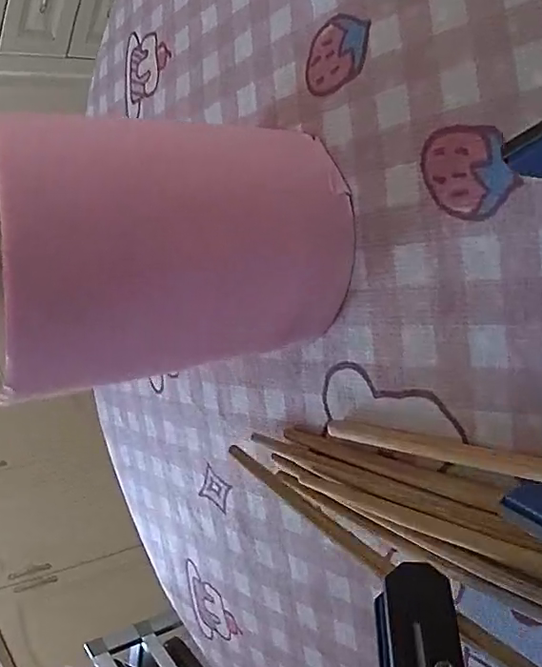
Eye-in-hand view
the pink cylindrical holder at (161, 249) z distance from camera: 0.143 meters
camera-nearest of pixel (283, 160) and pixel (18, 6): Pixel (283, 160)
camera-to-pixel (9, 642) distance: 1.286 meters
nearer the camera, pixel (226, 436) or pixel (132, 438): Pixel (226, 436)
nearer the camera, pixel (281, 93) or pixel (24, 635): Pixel (281, 93)
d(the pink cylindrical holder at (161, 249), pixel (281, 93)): 0.093 meters
